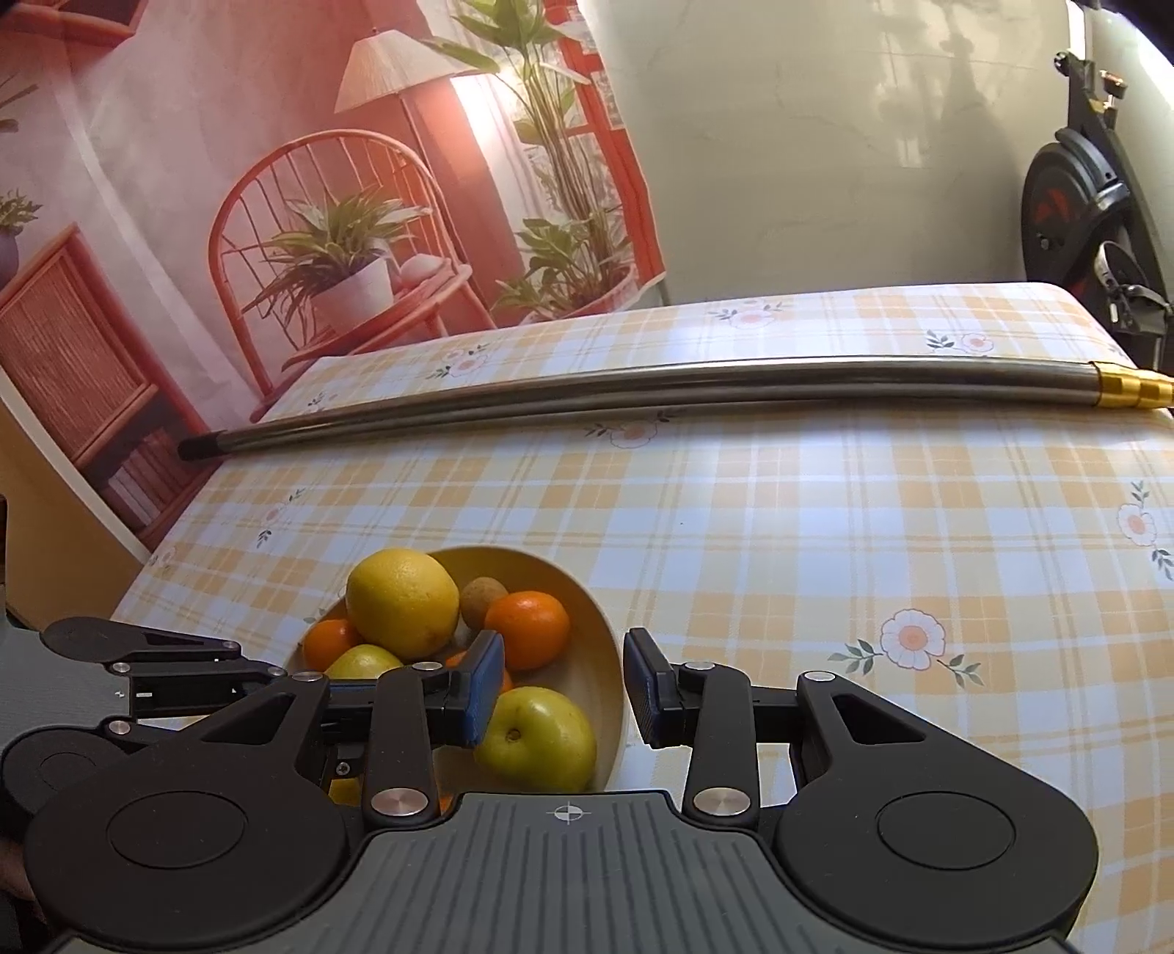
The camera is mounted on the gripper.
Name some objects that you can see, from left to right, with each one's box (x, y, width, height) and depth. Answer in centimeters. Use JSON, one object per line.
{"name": "long metal pole", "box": [179, 356, 995, 105], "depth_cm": 32.0}
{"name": "green apple", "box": [325, 644, 77, 36], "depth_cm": 22.9}
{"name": "round fruit bowl", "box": [431, 546, 195, 249], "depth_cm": 23.0}
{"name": "green apple", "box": [475, 686, 122, 107], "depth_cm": 18.2}

